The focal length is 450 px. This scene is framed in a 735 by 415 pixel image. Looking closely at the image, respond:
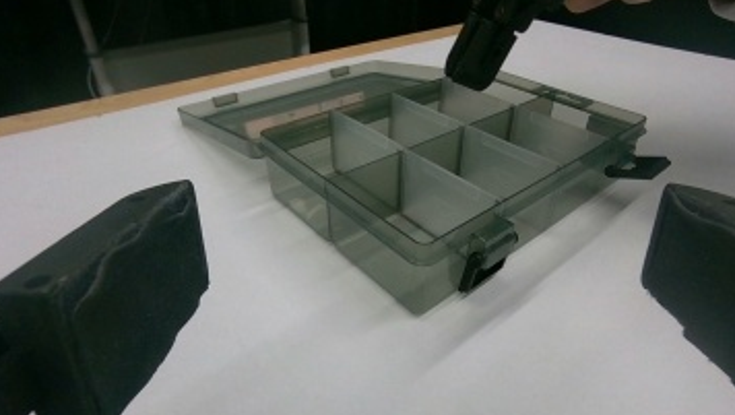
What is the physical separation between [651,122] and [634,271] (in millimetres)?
217

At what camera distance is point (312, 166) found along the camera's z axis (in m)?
0.281

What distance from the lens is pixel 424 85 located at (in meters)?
0.313

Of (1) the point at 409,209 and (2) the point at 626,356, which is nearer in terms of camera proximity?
(2) the point at 626,356

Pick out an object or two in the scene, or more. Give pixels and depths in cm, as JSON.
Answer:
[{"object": "box", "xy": [420, 184], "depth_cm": 22.7}]

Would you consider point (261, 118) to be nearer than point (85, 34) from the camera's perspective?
Yes

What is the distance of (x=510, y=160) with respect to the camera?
235mm

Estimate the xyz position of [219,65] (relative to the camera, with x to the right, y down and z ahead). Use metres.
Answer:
(-0.540, -0.524, 1.678)

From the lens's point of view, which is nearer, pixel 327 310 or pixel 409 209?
pixel 327 310

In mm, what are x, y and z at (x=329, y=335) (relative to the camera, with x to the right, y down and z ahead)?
(-15, 52, 182)

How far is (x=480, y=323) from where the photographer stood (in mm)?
185

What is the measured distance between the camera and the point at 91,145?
1.062 feet

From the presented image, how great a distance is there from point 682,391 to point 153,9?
1827mm

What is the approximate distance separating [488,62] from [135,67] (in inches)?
62.08

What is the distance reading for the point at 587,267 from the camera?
21.3 cm

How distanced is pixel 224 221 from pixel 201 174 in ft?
0.195

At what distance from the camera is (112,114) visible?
0.372 m

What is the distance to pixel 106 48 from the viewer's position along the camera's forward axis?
1.550 metres
